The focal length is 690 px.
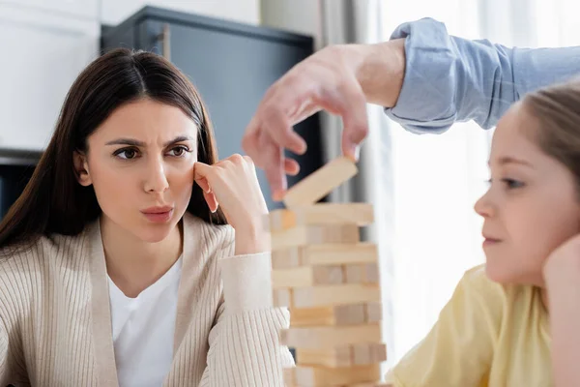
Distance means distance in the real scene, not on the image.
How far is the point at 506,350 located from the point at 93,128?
3.18ft

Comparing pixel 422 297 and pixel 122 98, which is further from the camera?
pixel 422 297

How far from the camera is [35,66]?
2797mm

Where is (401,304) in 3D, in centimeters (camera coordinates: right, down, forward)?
(45, 44, 277)

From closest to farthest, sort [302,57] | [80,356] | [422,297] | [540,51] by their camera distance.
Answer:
1. [540,51]
2. [80,356]
3. [422,297]
4. [302,57]

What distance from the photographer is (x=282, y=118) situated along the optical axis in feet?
2.42

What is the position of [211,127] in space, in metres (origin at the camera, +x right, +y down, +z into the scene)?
(-0.18, -0.15, 1.61)

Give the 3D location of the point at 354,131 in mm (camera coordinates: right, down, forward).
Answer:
(70, -68, 753)

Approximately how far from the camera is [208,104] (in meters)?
2.95

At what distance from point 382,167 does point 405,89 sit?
183 centimetres

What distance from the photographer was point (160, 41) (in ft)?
9.20

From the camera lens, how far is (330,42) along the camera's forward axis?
3.15 meters

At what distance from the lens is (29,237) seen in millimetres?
1549

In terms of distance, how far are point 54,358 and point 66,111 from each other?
53 cm

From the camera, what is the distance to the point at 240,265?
52.1 inches

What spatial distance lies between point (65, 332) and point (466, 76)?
95 centimetres

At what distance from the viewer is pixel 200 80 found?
2.93m

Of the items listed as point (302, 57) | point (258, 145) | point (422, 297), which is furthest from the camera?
point (302, 57)

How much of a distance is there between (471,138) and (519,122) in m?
1.65

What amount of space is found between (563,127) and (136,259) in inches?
40.8

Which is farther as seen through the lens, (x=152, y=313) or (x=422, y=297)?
(x=422, y=297)

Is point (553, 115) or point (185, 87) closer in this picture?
point (553, 115)

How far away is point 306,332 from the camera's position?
69cm
